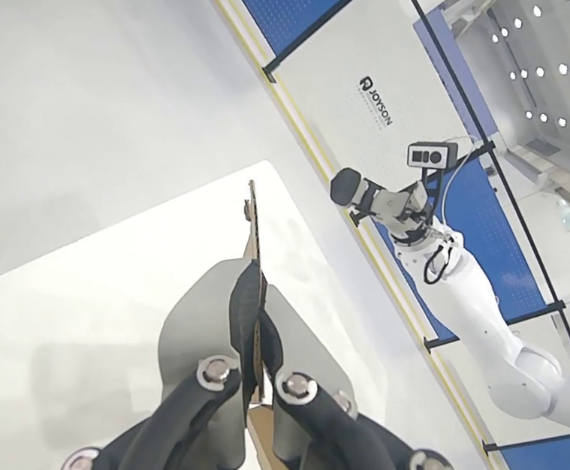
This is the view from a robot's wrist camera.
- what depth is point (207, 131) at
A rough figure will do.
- Close to 2.0 m.
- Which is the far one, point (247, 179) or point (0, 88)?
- The more distant is point (0, 88).
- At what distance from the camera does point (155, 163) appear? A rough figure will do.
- 1.5 m, roughly.
